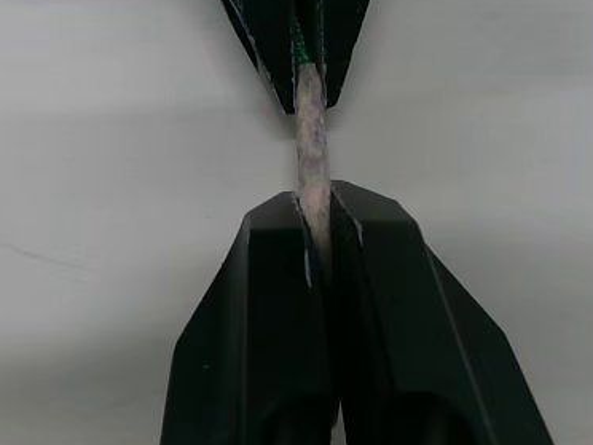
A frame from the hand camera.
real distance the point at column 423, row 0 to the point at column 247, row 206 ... 2.1 inches
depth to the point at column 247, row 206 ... 4.2 inches
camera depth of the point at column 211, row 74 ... 4.4 inches
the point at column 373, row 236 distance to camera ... 3.0 inches
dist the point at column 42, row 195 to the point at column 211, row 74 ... 1.4 inches
